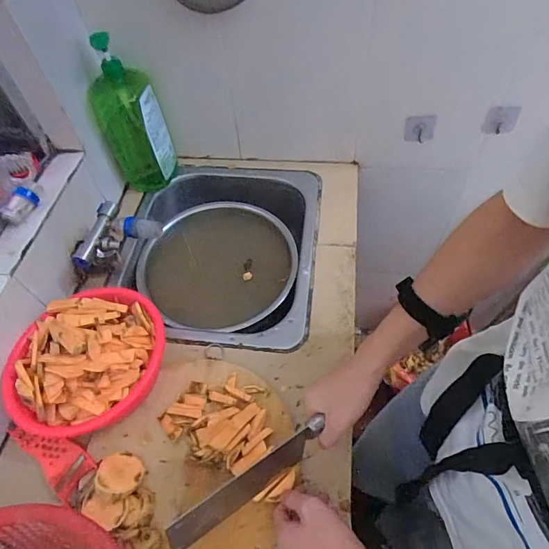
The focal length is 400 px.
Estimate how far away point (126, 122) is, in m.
0.71
